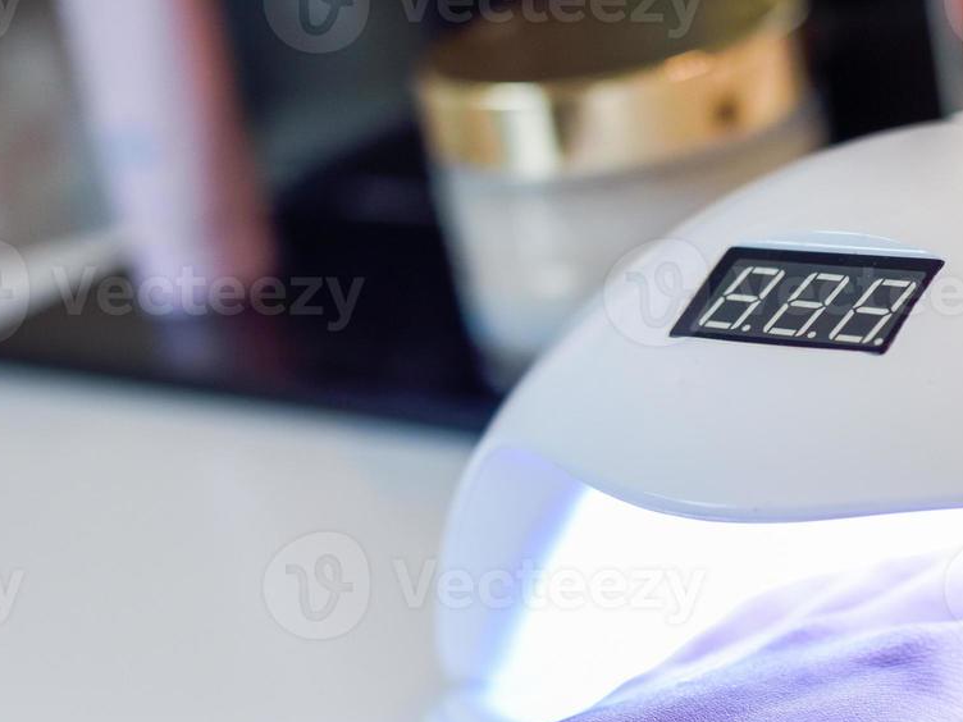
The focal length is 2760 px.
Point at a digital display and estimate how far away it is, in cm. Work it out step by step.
Position in the image: (807, 298)
Edges: (687, 307), (926, 289)
Span in the image = √((926 - 687)² + (307 - 289)²) = 240 px
Real span ≈ 4.4 cm
Distance from the camera = focal length × real span / span in the image = 2760 × 4.4 / 240 = 50.6 cm
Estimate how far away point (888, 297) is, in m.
0.50
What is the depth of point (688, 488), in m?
0.49
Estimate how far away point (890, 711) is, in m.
0.53
